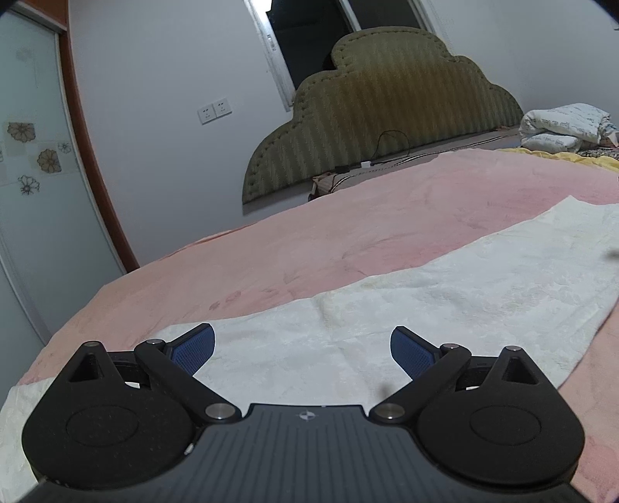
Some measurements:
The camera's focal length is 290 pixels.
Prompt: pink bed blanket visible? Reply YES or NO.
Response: YES.

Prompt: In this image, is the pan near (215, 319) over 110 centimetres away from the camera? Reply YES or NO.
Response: There isn't a pan in this view.

